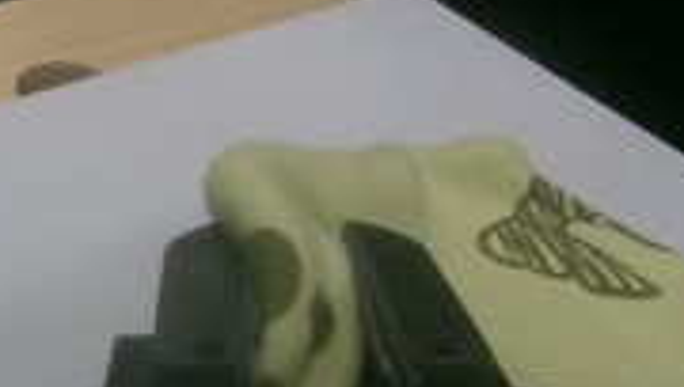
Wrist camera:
1. What's farther from the viewpoint: the surface at (115, 199) or the surface at (248, 335)?
the surface at (115, 199)
2. How far from the camera would you say the surface at (302, 350) is? Measure in centimeters.
9.4 centimetres
3. What's the depth of the surface at (20, 92) in this frame? Measure in centimeters.
37.4 centimetres
4. Tell me how far it is between the surface at (20, 92) and the surface at (248, 335). Measure in centimeters.
32.6 centimetres
5. How far does the camera sit from the surface at (100, 187)? Measure in centimeters.
31.2 centimetres
6. From the camera, how far is the surface at (419, 373)? Measure in centimeters.
8.0 centimetres
7. From this vantage point, how far off is the surface at (404, 354)? Measure in centimeters.
8.2 centimetres
8. What is the distance between the surface at (302, 350) and the surface at (100, 187), measured point to point? Measure in centimeters.
23.7 centimetres
